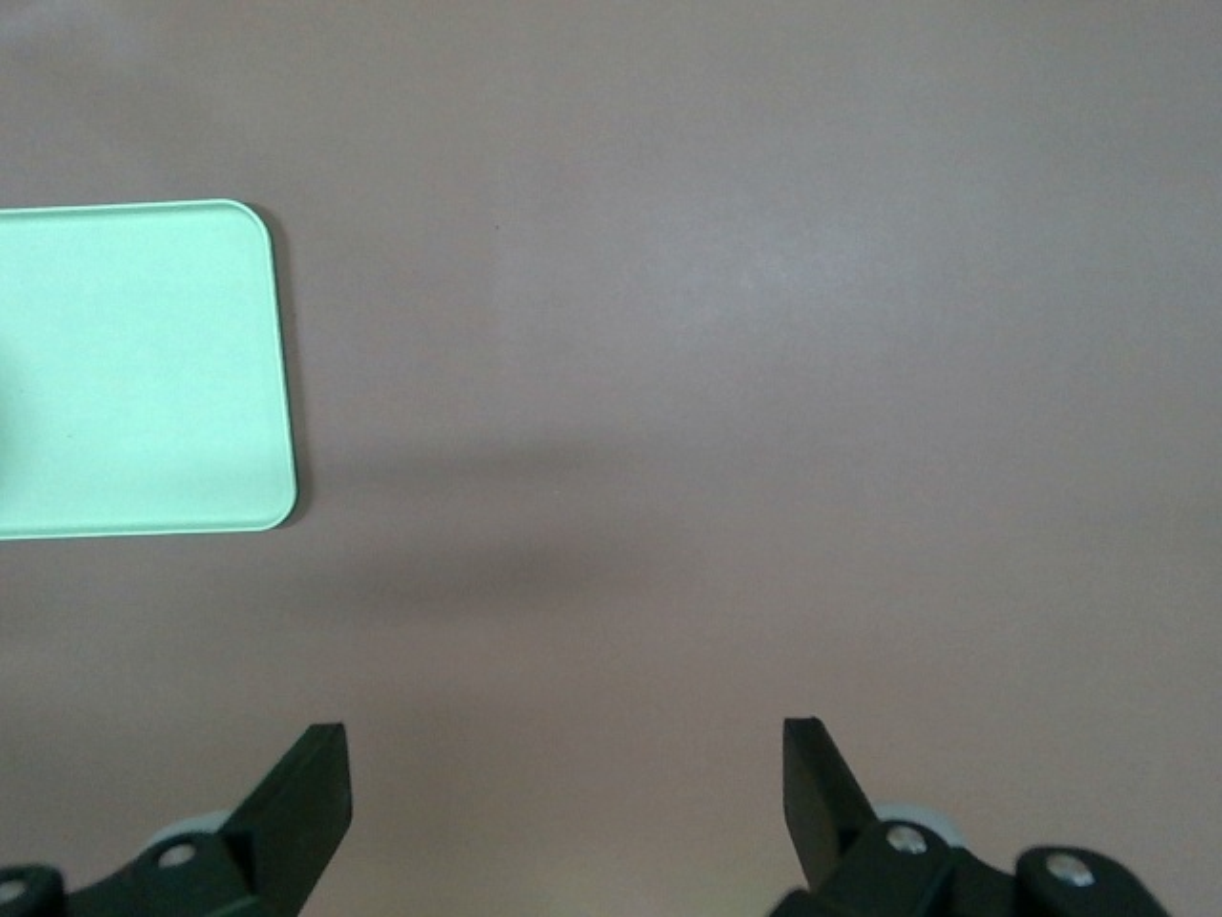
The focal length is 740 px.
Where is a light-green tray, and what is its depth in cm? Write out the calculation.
Location: (142, 362)
Edge pixels: (136, 205), (148, 533)
Span in the image = sqrt((148 - 136)^2 + (533 - 205)^2) = 328 px
Physical span: about 26.9 cm
Depth = focal length * physical span / span in the image = 740 * 26.9 / 328 = 60.7 cm
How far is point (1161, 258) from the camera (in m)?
0.564
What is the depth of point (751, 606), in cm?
61.9
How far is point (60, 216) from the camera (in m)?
0.585
